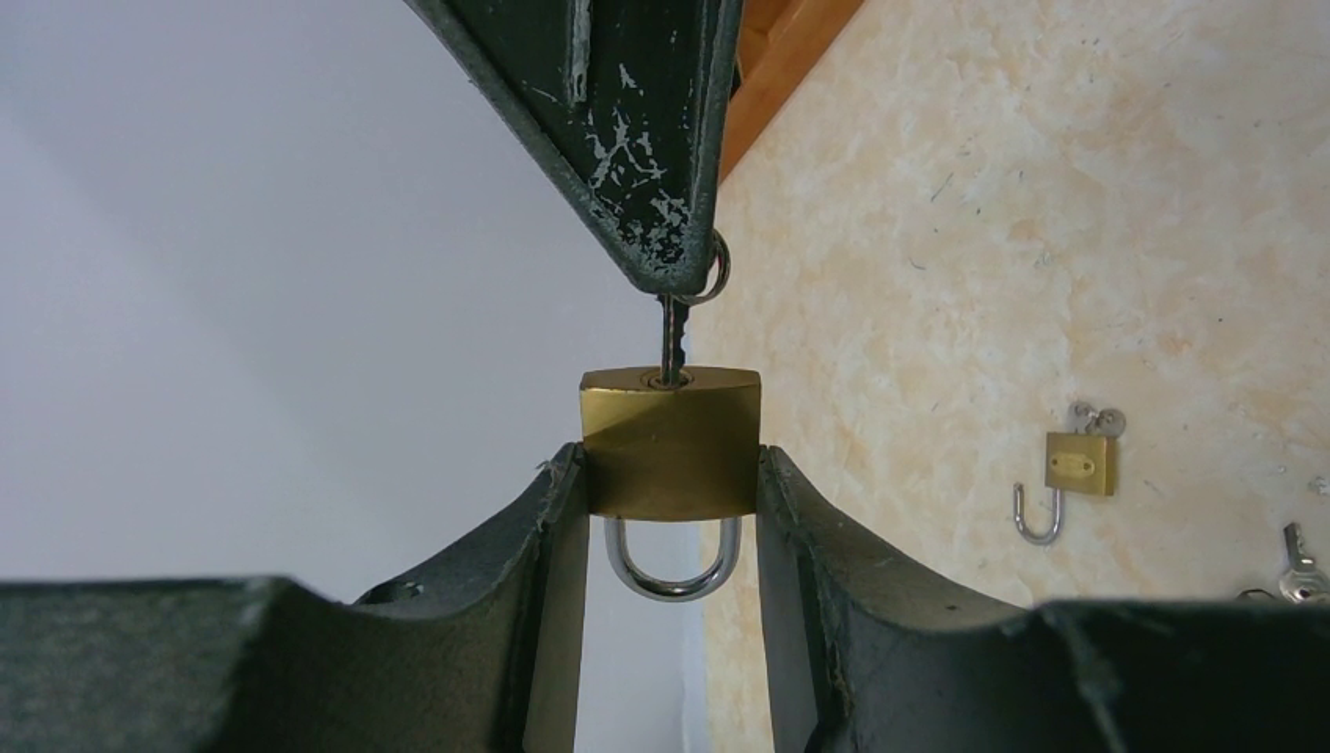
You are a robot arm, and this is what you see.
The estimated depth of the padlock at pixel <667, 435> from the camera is 5 in.
